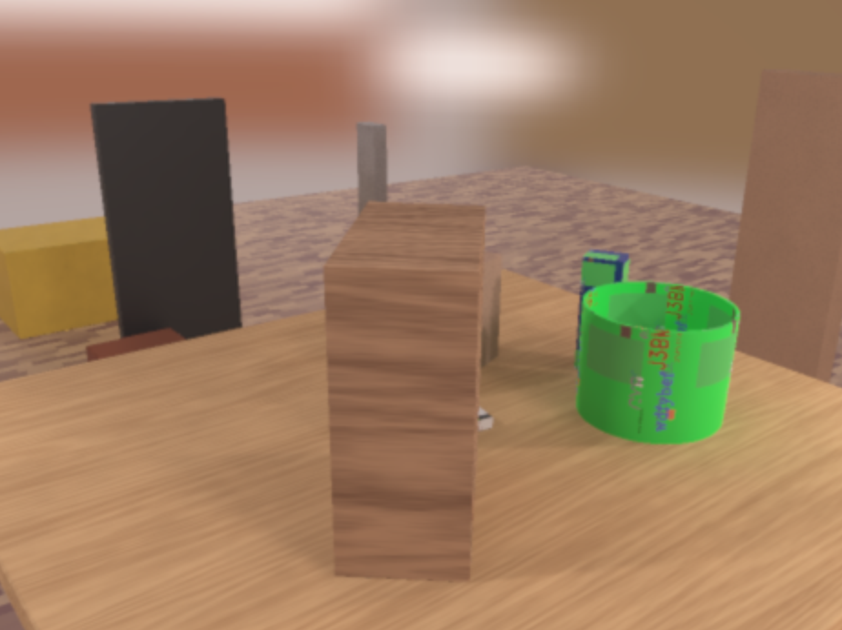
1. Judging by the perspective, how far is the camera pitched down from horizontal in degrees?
20
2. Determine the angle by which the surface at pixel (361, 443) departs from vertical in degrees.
0
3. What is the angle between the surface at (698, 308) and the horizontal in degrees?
90
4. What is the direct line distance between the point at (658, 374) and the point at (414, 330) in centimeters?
32.5
